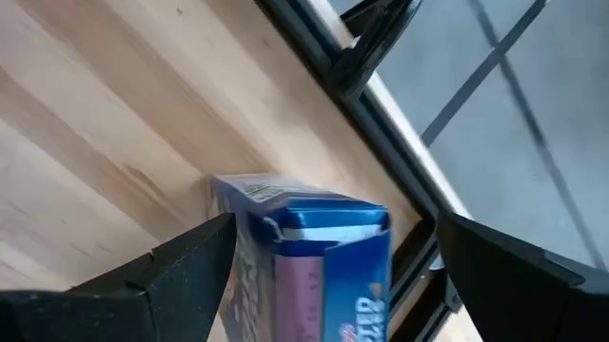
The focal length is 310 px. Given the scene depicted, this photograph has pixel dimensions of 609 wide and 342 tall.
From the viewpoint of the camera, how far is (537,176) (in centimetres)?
143.1

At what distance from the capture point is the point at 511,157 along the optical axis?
1330mm

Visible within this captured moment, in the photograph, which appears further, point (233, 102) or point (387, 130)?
point (387, 130)

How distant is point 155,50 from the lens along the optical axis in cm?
17.1

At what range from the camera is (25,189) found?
0.499ft

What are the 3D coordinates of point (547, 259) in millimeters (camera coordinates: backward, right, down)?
(-70, 54, 20)

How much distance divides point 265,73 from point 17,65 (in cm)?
12.3

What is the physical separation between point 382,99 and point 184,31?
0.440 ft

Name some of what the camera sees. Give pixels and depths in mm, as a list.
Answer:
- blue cereal box [304, 256]: 82 mm

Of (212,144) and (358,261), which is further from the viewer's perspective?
(212,144)

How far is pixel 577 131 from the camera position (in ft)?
5.05

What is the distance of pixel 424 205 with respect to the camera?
254mm

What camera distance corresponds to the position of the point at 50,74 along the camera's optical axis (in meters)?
0.15

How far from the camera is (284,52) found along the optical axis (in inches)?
8.00

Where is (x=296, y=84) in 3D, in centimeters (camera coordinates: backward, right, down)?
(-20.9, -1.1, -5.8)

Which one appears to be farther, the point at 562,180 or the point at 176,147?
the point at 562,180

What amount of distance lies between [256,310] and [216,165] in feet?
0.37

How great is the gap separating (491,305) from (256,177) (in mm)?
133
